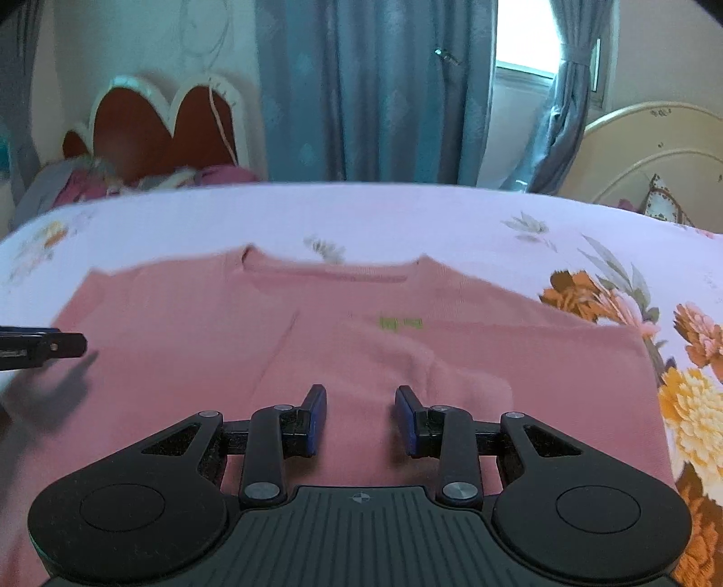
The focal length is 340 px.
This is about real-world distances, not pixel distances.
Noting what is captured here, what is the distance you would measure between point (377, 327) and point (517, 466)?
0.169m

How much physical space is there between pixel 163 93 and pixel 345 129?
3.053ft

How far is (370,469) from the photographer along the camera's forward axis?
0.453 ft

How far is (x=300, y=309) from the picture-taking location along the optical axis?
0.252 metres

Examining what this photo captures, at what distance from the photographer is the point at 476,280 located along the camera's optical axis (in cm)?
27.5

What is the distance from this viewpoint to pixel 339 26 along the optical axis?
85.1cm

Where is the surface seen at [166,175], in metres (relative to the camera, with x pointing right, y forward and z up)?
(-0.883, 1.255, 0.618)

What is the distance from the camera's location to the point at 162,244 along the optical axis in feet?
1.151

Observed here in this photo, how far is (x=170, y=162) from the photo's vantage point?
4.262 ft

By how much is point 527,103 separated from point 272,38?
0.974 metres

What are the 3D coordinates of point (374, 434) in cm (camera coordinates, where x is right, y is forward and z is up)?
(0.7, 16.4, -6.2)

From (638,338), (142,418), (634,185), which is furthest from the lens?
(634,185)

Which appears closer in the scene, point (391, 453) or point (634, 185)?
point (391, 453)

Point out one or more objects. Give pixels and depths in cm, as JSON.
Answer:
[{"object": "pink knit sweater", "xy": [361, 351], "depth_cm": 21.5}, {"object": "teal curtains", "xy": [375, 91], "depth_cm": 101.3}]

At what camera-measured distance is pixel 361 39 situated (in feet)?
2.896

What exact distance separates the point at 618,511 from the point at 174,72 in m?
1.757

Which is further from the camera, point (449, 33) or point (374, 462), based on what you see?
point (449, 33)

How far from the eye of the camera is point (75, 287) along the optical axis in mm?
294
